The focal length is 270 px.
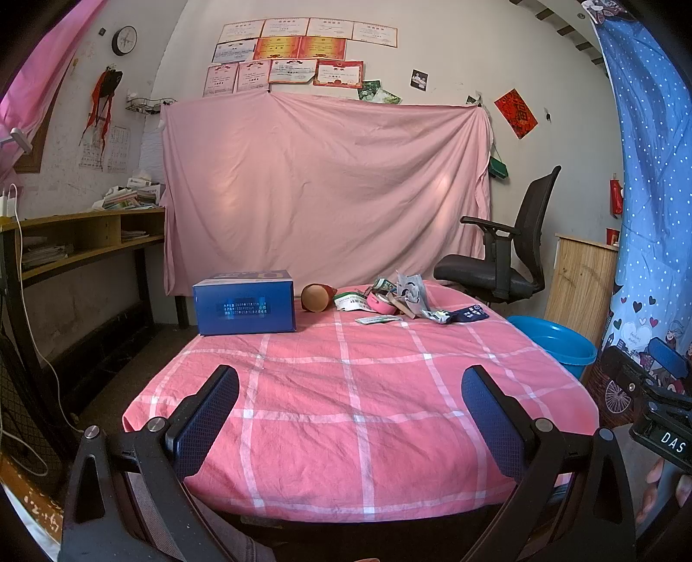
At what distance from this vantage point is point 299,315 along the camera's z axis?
1.505 feet

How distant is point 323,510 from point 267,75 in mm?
1761

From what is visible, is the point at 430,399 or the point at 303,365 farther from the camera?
the point at 303,365

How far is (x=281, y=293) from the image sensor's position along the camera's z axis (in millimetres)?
363

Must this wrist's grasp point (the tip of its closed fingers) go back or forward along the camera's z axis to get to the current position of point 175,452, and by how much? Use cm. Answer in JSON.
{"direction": "back", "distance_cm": 7.7}

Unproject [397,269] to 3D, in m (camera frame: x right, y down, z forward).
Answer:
(0.281, -0.124, 1.459)

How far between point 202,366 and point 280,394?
0.353ft

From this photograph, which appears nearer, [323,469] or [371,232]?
[323,469]

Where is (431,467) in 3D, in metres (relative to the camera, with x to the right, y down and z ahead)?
(0.072, 0.151, 0.182)

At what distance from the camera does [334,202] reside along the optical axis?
4.389 feet

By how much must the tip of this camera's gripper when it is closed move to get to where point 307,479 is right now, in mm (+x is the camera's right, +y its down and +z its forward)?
(-32, 120, 46)

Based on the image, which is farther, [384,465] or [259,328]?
[259,328]

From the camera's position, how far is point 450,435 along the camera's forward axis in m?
0.207

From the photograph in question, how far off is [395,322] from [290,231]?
105.4 cm

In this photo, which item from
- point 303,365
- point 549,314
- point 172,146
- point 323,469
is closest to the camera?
point 323,469

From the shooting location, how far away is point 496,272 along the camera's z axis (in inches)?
33.10

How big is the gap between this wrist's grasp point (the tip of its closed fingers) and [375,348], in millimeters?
226

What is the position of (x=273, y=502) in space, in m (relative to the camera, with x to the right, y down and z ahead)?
(-0.062, 0.177, 0.164)

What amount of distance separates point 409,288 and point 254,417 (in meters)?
0.302

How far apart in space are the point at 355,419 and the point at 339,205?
1.255 m

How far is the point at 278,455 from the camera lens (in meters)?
0.189

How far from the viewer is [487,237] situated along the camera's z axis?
1.272 metres

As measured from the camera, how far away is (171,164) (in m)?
1.084

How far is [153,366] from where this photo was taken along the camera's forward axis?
1.050 metres

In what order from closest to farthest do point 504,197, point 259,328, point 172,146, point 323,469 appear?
point 323,469 < point 259,328 < point 172,146 < point 504,197

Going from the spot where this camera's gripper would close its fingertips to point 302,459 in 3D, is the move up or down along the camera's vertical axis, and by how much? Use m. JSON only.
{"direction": "down", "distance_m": 0.106}

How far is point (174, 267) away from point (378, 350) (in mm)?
1280
